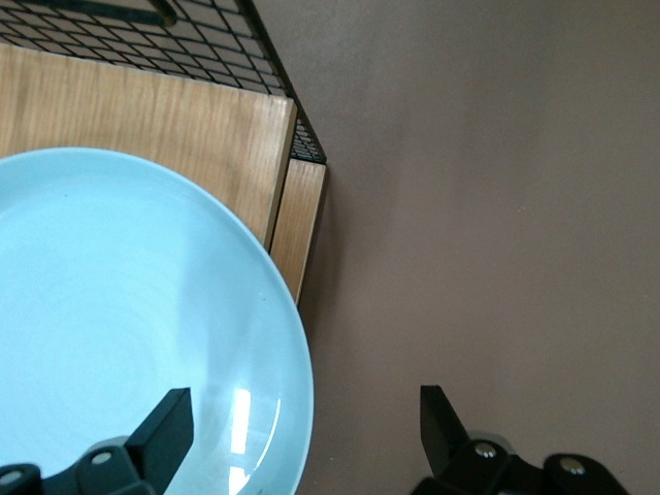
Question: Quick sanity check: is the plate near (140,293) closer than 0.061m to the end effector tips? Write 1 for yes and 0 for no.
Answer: 0

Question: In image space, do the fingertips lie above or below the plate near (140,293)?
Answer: below

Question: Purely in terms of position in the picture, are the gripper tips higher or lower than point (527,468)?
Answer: higher

